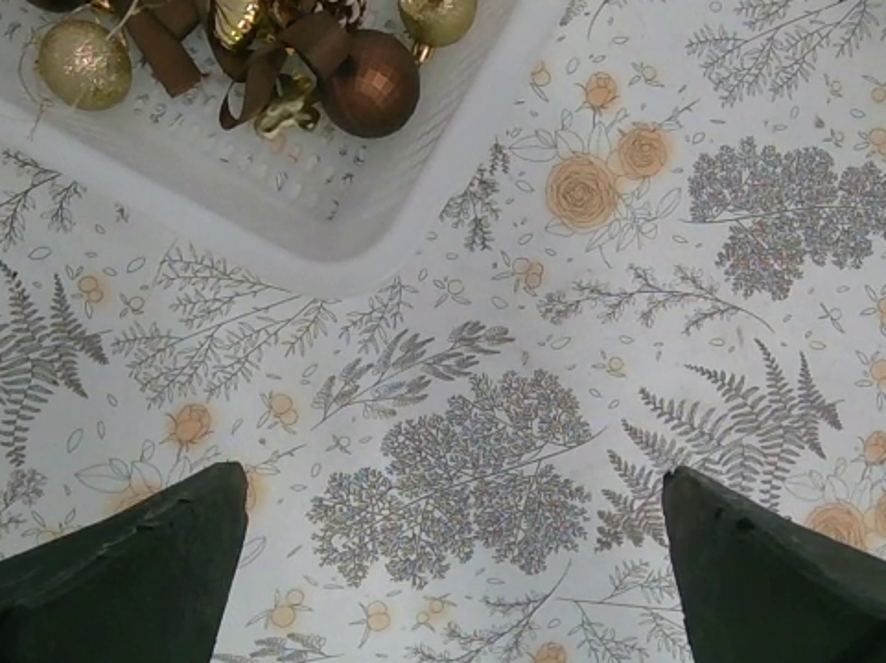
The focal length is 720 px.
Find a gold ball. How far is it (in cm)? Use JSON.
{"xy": [81, 61], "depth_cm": 31.3}
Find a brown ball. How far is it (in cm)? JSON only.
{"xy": [373, 93], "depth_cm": 31.8}
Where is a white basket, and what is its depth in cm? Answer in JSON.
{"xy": [323, 214], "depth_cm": 36.2}
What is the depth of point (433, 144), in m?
0.275
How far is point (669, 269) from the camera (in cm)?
38.8
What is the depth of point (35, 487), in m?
0.346
